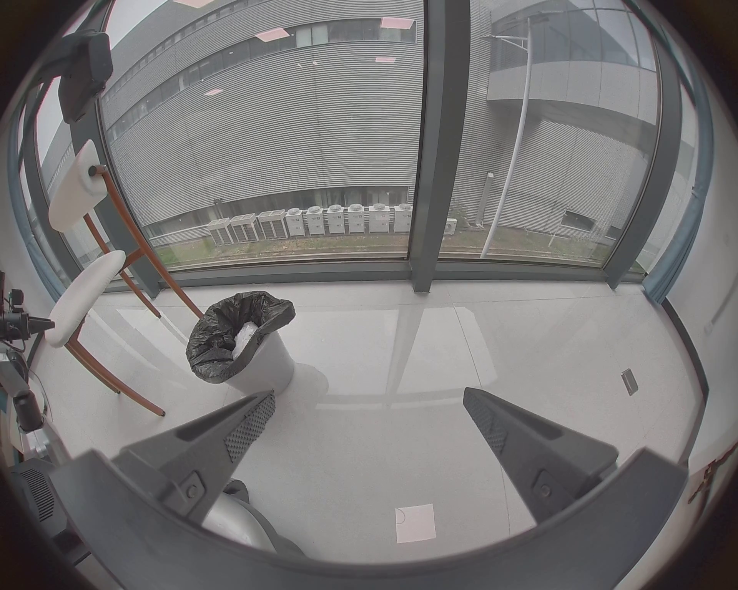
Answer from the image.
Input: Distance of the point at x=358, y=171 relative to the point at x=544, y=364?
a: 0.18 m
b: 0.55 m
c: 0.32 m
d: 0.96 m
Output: d: 0.96 m
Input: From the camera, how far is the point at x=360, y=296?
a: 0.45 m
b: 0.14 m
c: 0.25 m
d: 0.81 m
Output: d: 0.81 m
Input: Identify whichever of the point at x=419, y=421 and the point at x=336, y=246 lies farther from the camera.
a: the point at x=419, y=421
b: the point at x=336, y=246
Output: b: the point at x=336, y=246
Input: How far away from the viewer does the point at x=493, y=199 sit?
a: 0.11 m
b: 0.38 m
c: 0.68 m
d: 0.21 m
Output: c: 0.68 m
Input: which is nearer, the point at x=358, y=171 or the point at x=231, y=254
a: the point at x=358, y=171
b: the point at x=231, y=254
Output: a: the point at x=358, y=171
